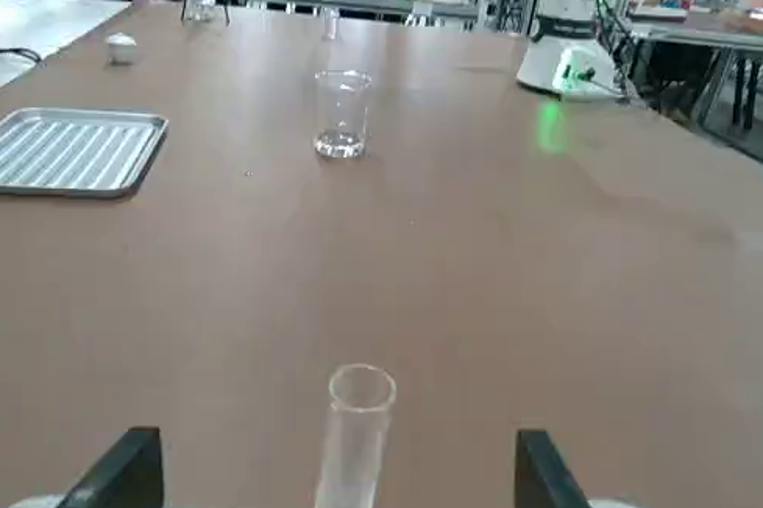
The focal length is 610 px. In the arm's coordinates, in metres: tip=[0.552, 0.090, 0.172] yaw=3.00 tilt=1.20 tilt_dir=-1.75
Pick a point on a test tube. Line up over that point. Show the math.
Test tube: at (362, 388)
Spot straight below the gripper: (342, 436)
Error right in the picture ≈ 0.005 m
Error up in the picture ≈ 0.016 m
Picture right, in the arm's axes = (cos(yaw), sin(yaw)) = (cos(3.00), sin(3.00)) = (-0.990, 0.141)
Picture up, in the arm's axes = (-sin(yaw), cos(yaw)) = (-0.141, -0.990)
Move = error right * picture right + error up * picture up = 0.005 * (-0.990, 0.141) + 0.016 * (-0.141, -0.990) = (-0.007, -0.015) m
New position = tip + move = (0.552, 0.090) + (-0.007, -0.015) = (0.545, 0.075) m
Distance to move = sqrt((-0.007)^2 + (-0.015)^2) = 0.017 m
Lined up already (within 0.02 m)? 0.017 < 0.02, so yes
